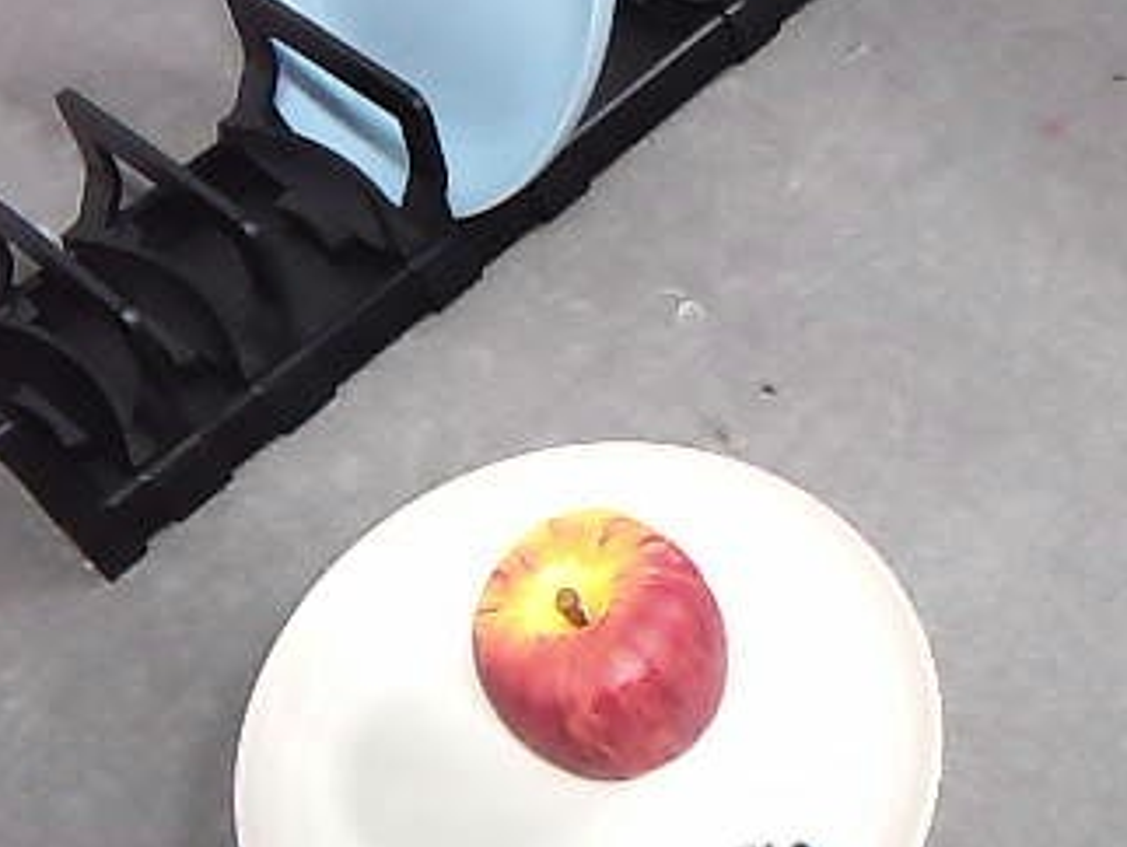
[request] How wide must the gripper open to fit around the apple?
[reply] 3.1 inches.
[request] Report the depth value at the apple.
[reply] 17.7 inches.
